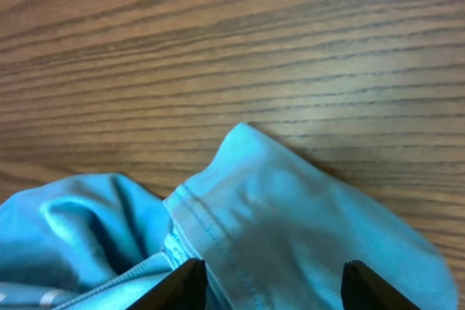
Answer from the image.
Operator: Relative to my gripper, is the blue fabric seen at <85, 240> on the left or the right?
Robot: Left
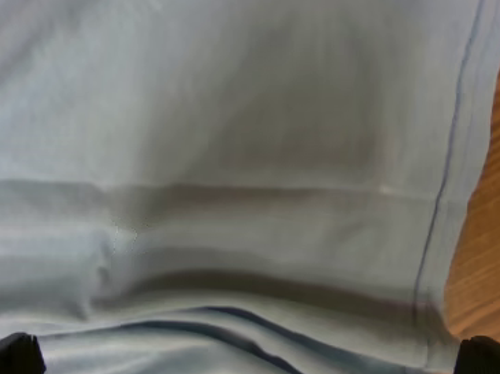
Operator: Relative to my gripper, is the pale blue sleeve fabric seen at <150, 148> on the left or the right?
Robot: Left
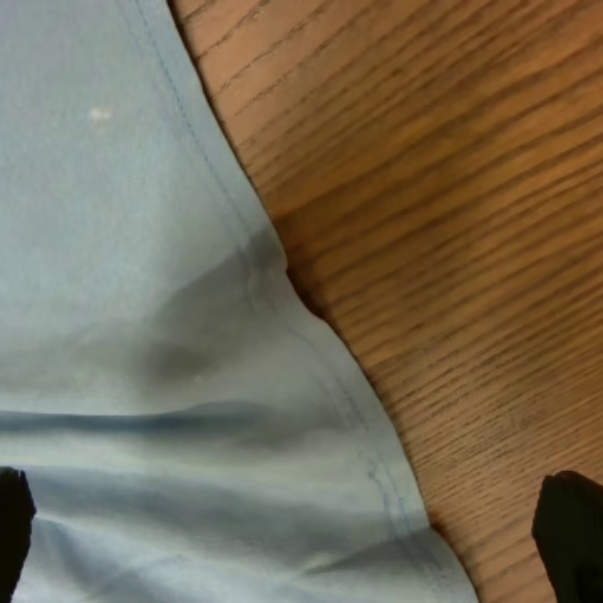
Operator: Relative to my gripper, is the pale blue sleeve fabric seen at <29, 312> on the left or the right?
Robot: Left
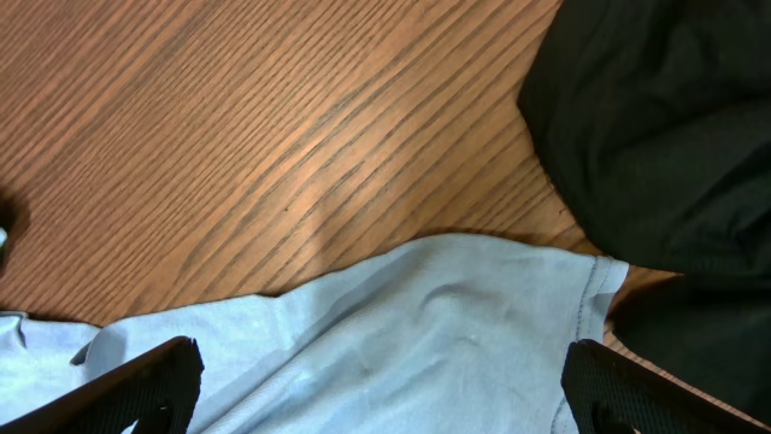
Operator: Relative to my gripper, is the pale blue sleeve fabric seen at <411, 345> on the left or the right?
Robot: Right
